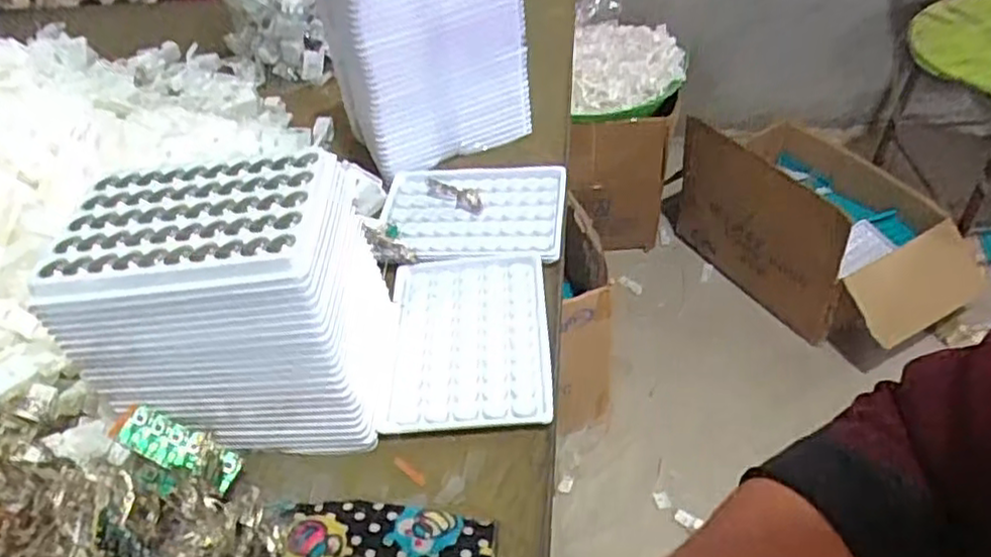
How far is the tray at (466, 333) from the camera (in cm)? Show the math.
Edges: (465, 257), (465, 429)
Real size ≈ 10.2 cm
Size in pixels = 429 - 257 = 172 px
Focal length ≈ 710 px
Depth = focal length · real size / size in pixels = 710 · 10.2 / 172 = 42.1 cm
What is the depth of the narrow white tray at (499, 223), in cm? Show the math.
Edges: (379, 216), (564, 216)
Real size ≈ 13.1 cm
Size in pixels = 564 - 379 = 185 px
Depth = focal length · real size / size in pixels = 710 · 13.1 / 185 = 50.3 cm
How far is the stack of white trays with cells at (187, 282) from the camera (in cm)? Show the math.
Edges: (29, 307), (390, 307)
Real size ≈ 18.8 cm
Size in pixels = 390 - 29 = 361 px
Depth = focal length · real size / size in pixels = 710 · 18.8 / 361 = 37.0 cm
